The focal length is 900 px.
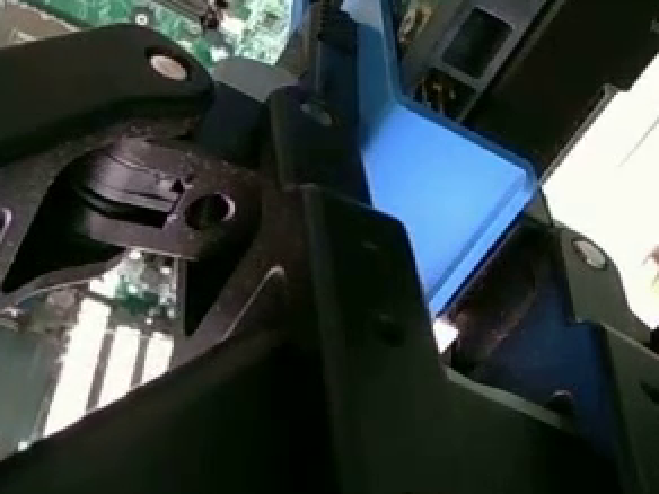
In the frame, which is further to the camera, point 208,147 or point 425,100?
point 425,100

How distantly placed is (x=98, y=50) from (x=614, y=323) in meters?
0.074

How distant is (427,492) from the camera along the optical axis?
7.1 centimetres

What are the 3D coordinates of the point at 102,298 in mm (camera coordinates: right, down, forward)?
(-126, 28, 504)

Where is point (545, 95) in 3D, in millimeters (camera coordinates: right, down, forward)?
(32, -22, 130)

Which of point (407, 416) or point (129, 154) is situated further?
point (129, 154)

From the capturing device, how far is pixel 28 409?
420mm

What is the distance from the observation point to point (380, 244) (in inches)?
3.73

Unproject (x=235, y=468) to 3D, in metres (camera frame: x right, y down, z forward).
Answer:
(-0.007, 0.018, 0.073)

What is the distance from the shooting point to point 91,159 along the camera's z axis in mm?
103

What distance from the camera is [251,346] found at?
3.39 inches

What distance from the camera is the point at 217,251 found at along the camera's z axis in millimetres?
114

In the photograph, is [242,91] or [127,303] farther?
[127,303]

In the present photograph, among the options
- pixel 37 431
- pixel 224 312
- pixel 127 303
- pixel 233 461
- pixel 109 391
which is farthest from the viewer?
pixel 127 303

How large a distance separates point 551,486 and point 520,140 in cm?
6.1

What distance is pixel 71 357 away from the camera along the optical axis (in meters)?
0.460

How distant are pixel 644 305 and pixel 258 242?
44.5 cm

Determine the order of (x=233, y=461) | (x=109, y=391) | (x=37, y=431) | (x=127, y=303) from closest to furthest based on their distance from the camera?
(x=233, y=461) → (x=37, y=431) → (x=109, y=391) → (x=127, y=303)

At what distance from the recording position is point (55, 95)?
0.095m

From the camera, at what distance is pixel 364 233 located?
95mm

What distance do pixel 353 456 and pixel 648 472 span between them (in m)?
0.033

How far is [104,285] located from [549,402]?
0.420 metres

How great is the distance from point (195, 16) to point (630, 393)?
0.335 m
